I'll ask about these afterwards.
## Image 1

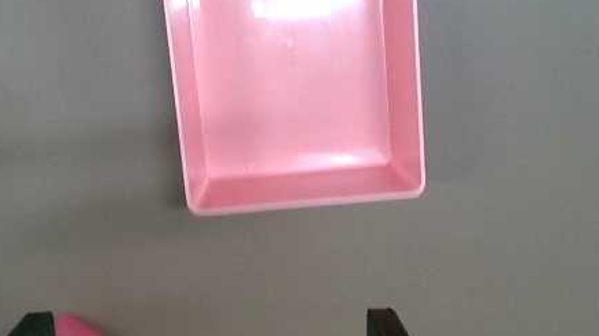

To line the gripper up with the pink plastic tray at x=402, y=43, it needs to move 174 mm right.
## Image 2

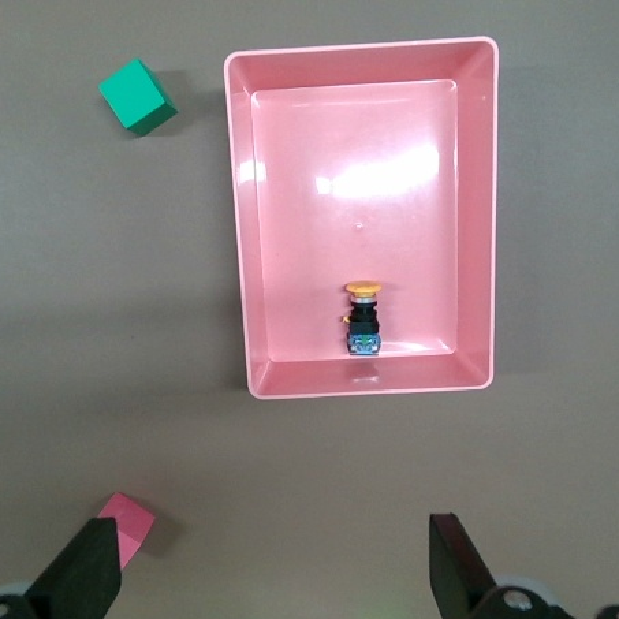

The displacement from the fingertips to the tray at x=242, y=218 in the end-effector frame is 50 mm left, 126 mm up and 368 mm forward.
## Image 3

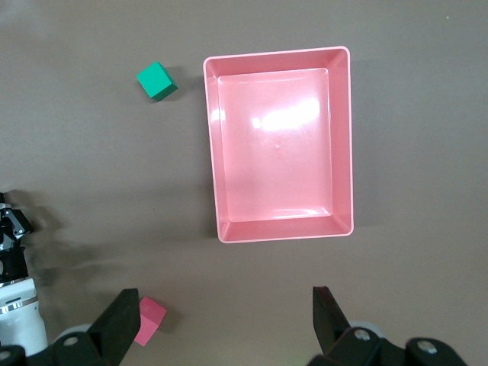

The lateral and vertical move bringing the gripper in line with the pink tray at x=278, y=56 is 70 mm right and 236 mm up.
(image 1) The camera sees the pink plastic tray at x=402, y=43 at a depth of 540 mm.
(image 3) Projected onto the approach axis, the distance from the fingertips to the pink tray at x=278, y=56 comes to 363 mm.
